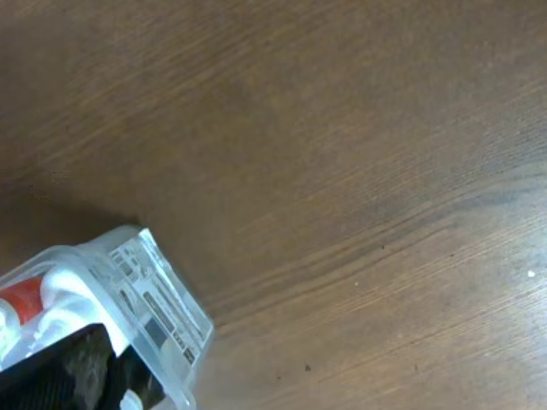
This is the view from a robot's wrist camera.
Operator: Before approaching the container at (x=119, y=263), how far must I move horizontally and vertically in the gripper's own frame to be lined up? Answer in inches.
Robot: left 5.3, then down 3.6
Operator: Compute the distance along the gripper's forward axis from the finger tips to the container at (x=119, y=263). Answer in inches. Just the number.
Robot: 6.5
